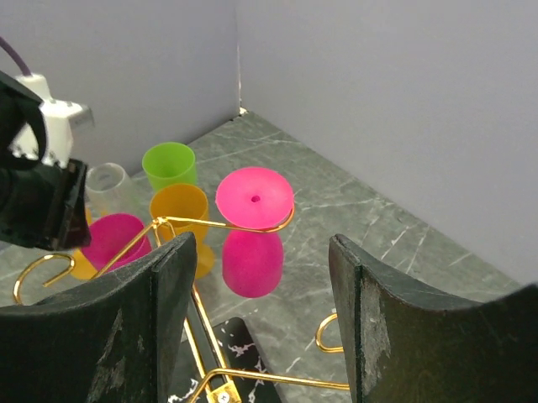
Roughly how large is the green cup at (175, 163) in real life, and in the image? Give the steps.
Real span: about 8.3 cm
Edge pixels: (142, 169), (195, 161)
Apparent span = sqrt((195 - 142)^2 + (169 - 161)^2) = 54 px
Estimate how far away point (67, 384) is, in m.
0.06
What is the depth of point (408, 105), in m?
0.57
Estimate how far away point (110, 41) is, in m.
0.56
